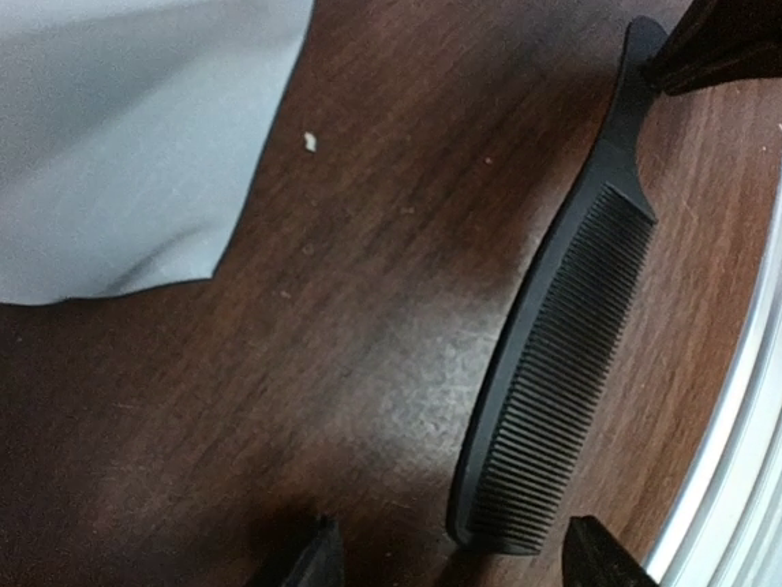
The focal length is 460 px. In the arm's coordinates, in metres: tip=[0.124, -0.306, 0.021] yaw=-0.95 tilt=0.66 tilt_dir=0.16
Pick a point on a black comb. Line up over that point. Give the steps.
Black comb: pixel (532, 418)
Going straight down, the gripper lands at: (434, 523)
Offset right in the image ≈ 0.027 m
Offset up in the image ≈ 0.026 m
Image right, in the arm's axes = (cos(yaw), sin(yaw)) = (cos(-0.95), sin(-0.95)) = (0.582, -0.813)
Image up, in the arm's axes = (-sin(yaw), cos(yaw)) = (0.813, 0.582)
Move = offset right * image right + offset up * image up = 0.027 * (0.582, -0.813) + 0.026 * (0.813, 0.582) = (0.037, -0.007) m
New position = tip + move = (0.124, -0.306) + (0.037, -0.007) = (0.161, -0.313) m
Length of the move = sqrt(0.037^2 + (-0.007)^2) = 0.038 m
Lined up before the move (within 0.02 m)? 0.038 >= 0.02, so no
